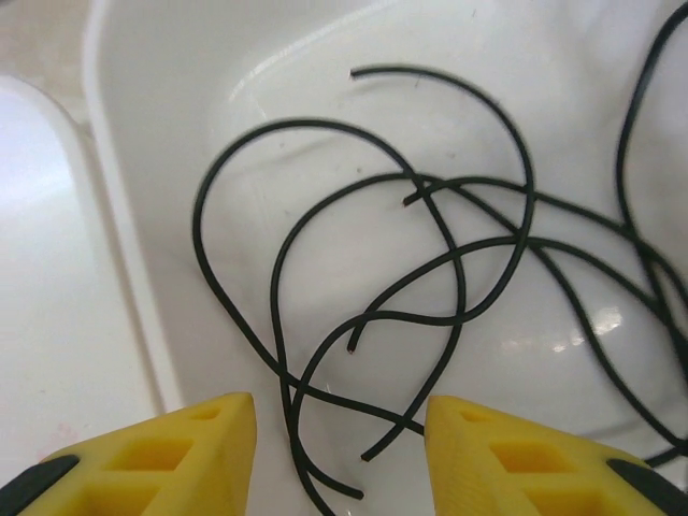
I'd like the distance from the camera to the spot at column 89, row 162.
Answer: 12.0 centimetres
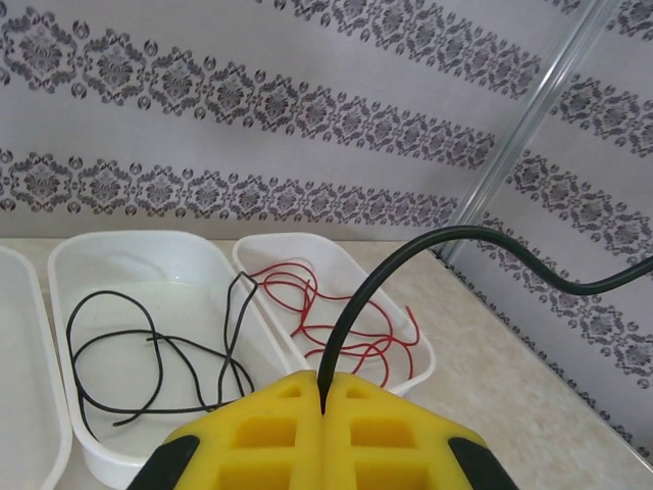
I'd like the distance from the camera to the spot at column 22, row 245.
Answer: 43.4 centimetres
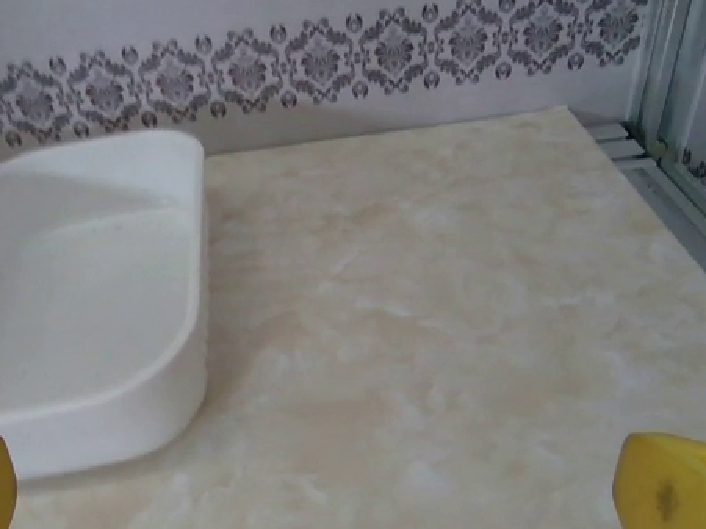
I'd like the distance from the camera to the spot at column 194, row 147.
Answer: 41.0 centimetres
